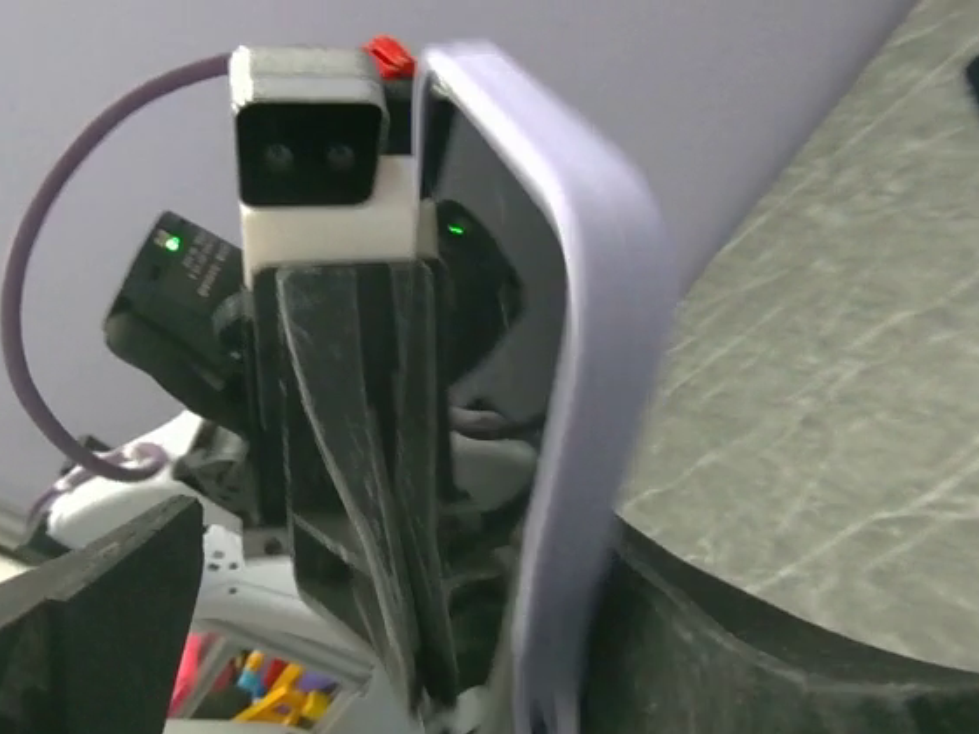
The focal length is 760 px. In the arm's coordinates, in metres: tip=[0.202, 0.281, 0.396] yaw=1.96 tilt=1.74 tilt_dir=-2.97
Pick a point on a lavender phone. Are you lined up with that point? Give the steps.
Lavender phone: pixel (548, 184)
Spot straight below the gripper: right of the picture
Error right in the picture ≈ 0.072 m, ignoring height (the point only appears left of the landing spot because of the viewpoint)
Error up in the picture ≈ -0.031 m
Picture right, in the arm's axes = (cos(yaw), sin(yaw)) = (cos(1.96), sin(1.96)) = (-0.379, 0.925)
Picture up, in the arm's axes = (-sin(yaw), cos(yaw)) = (-0.925, -0.379)
Move = error right × picture right + error up × picture up = 0.072 × (-0.379, 0.925) + (-0.031) × (-0.925, -0.379) = (0.001, 0.078) m
Target = tip + move = (0.202, 0.281) + (0.001, 0.078) = (0.203, 0.359) m
Distance to move = √(0.001² + 0.078²) = 0.078 m
Lined up (within 0.02 m)? 0.078 ≥ 0.02, so no
